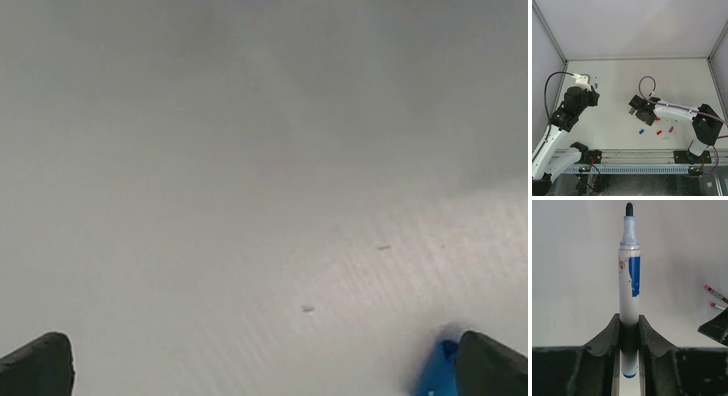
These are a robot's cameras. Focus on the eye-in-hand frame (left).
[request] Is the blue cap at (x=432, y=395) on the left or right of the gripper as seen in the photo?
[reply] Looks like right.
[request] How far back from the lens is the blue cap at (x=432, y=395)?
[reply] Its depth is about 20.9 centimeters.
